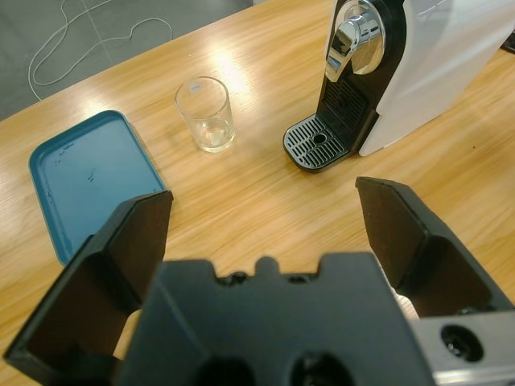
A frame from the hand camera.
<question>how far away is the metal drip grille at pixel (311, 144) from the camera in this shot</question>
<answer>13.9 in</answer>
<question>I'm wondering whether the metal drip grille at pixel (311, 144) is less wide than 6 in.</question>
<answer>yes</answer>
